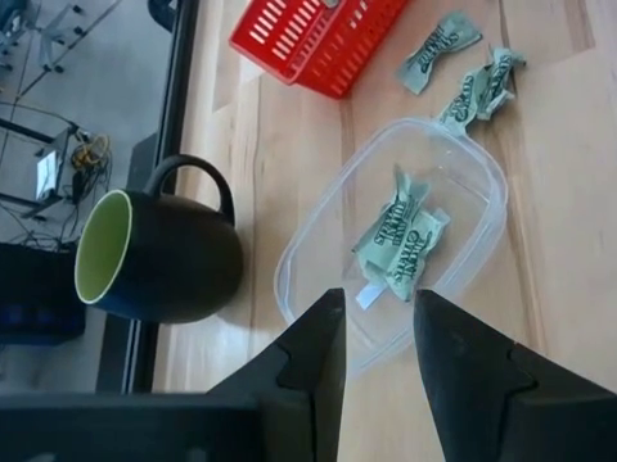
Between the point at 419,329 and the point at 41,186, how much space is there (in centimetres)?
342.0

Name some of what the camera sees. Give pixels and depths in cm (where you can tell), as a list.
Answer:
- tub (468, 153)
- mug (160, 254): 29.6 cm

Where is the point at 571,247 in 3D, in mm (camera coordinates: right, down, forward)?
(135, 8, 202)

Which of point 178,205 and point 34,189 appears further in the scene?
point 34,189

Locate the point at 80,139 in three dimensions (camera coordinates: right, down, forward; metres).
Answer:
(-1.554, -0.630, 2.978)

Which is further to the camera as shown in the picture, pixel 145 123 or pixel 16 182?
pixel 16 182

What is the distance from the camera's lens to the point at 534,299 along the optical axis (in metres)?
0.208

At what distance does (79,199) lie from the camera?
286.2 cm

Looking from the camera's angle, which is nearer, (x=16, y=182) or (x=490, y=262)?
(x=490, y=262)

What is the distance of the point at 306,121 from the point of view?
359 millimetres

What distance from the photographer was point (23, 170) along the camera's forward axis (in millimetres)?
3404

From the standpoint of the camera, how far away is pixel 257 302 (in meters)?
0.345

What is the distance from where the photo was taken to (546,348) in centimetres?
19.8

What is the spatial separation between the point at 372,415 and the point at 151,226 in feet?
0.635

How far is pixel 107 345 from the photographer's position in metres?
2.217

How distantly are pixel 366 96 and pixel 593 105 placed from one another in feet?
0.515

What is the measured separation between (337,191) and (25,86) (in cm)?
464.0

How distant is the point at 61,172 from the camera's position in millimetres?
2898
